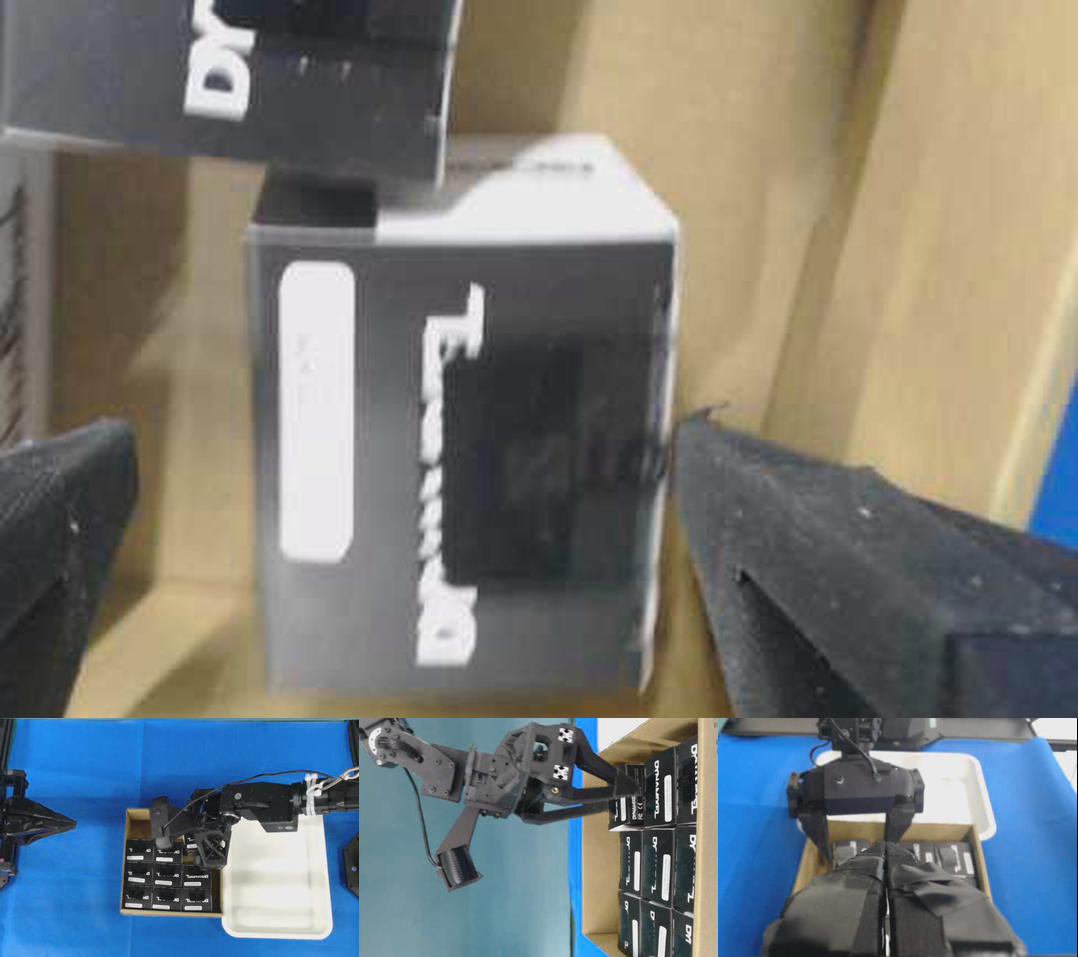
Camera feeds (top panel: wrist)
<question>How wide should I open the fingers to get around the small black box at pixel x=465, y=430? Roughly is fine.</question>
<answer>47 mm</answer>
